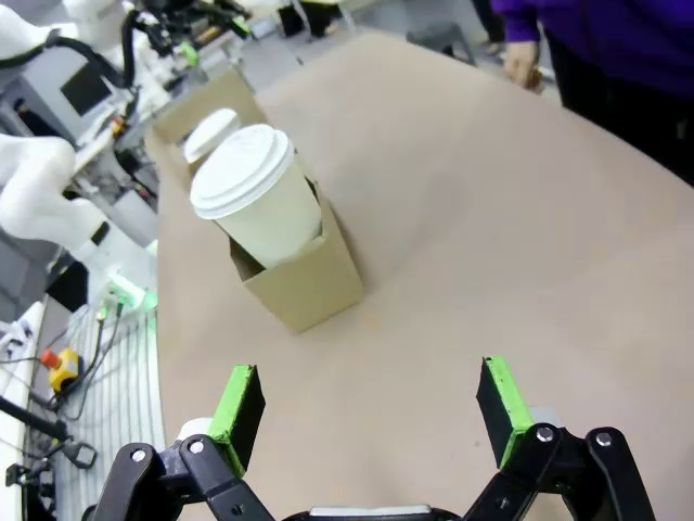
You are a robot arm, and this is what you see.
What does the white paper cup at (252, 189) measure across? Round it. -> 3 inches.
